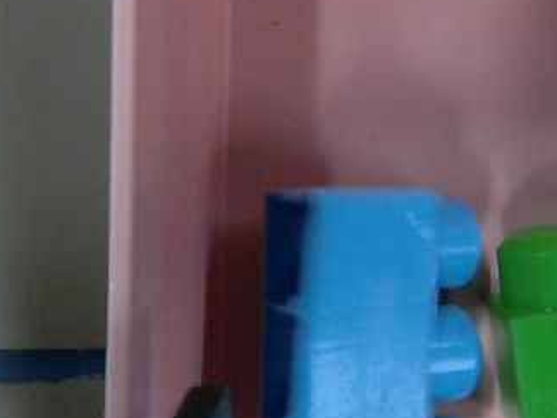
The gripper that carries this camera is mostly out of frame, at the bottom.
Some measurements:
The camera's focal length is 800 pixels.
Point the gripper at the box located at 537,14: going by the camera picture, up or down?
Up.
Robot, how far are your fingertips from the blue block located at 365,350?
4.4 cm.
Looking at this frame, should the TCP go left to align with the box located at 537,14? Answer yes or no.
No.
Depth reading at the box located at 537,14?
Close to 25.4 cm.
